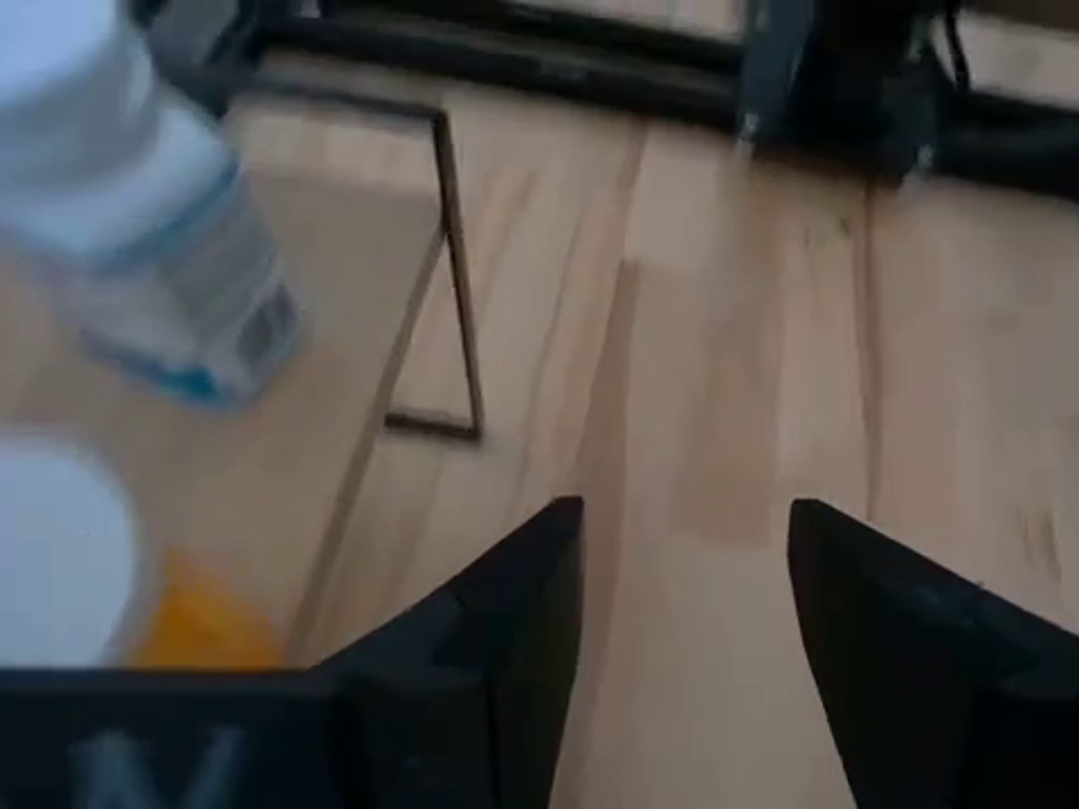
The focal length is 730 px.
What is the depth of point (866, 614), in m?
0.08
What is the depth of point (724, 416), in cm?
36.2
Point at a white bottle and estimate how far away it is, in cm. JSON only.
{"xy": [66, 147], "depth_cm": 11.6}
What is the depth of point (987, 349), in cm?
39.9
